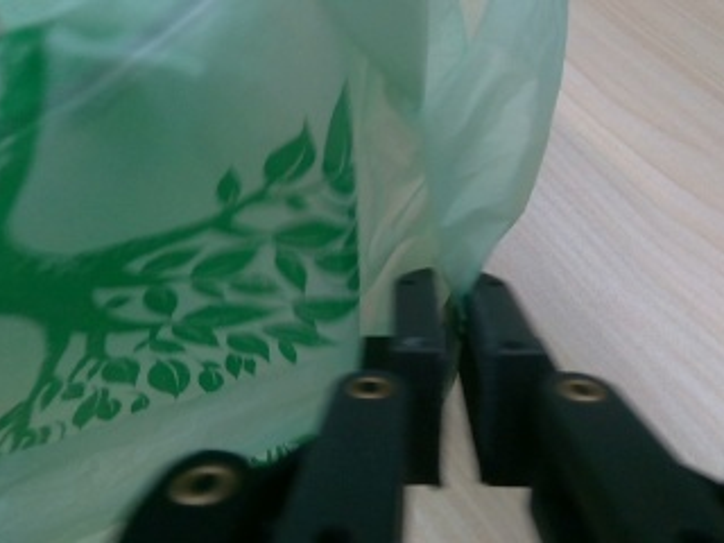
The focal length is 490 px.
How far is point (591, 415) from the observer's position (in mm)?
63

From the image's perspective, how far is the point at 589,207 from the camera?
0.670ft

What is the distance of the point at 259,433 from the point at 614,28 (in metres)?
0.253

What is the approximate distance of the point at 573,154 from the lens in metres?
0.215

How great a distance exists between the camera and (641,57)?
0.230 meters

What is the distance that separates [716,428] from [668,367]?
2.5 centimetres

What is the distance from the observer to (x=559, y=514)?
0.204 ft

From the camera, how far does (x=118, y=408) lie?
18.2 centimetres

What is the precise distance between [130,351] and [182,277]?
0.107 feet

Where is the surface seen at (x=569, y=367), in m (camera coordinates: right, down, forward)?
(0.078, 0.036, 0.180)

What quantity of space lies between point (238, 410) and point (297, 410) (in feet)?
0.070

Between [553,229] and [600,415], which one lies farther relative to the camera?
[553,229]

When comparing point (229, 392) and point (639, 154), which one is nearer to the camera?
point (229, 392)

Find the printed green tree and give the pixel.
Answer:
[143,261]

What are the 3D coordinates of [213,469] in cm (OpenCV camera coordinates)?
(-1.8, 2.5, 6.2)

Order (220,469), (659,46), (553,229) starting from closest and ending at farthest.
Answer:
(220,469) → (553,229) → (659,46)

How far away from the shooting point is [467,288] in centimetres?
10.4

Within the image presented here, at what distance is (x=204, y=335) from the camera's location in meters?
0.184
